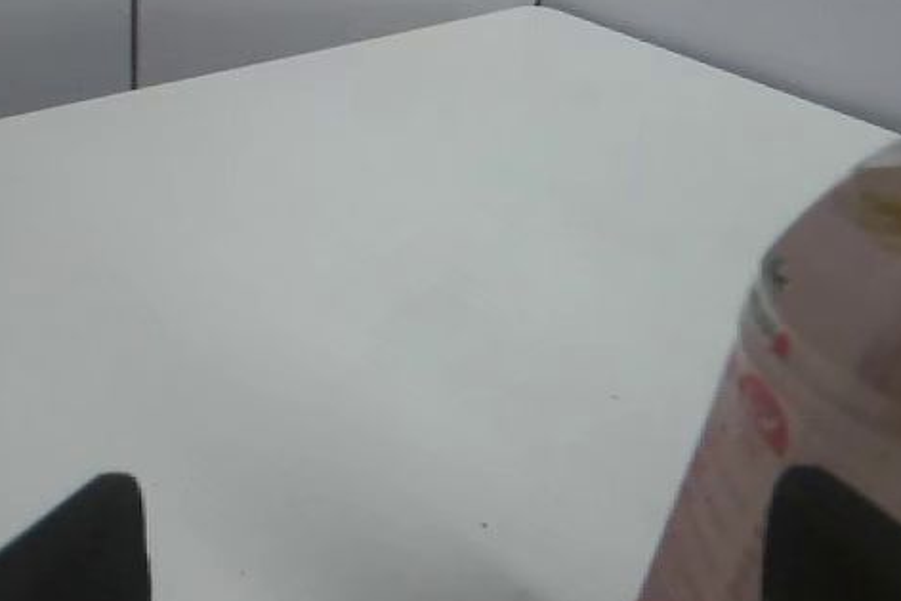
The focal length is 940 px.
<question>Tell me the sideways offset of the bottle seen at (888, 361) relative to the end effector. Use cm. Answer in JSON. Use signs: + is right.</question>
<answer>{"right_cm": 6.0}</answer>
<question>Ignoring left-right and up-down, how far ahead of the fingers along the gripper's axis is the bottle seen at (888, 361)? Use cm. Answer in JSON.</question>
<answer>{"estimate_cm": 2.0}</answer>
